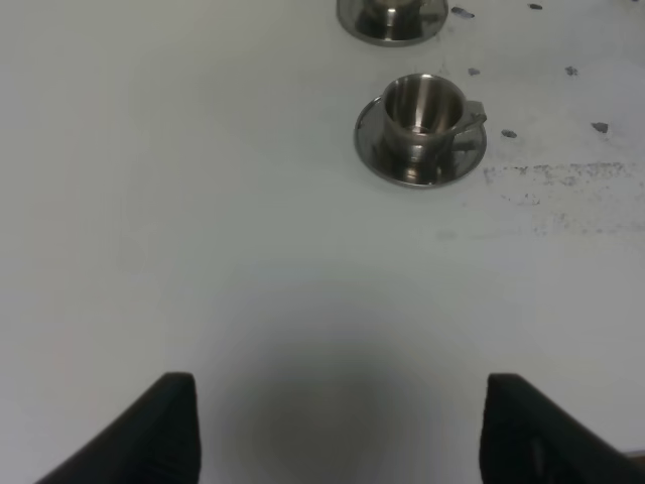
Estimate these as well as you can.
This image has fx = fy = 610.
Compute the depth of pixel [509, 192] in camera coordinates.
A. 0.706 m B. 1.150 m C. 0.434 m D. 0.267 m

C

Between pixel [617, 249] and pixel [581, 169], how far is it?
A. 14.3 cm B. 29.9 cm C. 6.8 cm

C

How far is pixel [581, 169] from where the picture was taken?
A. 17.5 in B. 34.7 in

A

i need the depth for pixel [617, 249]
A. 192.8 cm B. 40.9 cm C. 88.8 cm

B

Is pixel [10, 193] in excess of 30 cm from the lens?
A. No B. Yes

B

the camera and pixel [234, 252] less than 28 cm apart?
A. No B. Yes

A

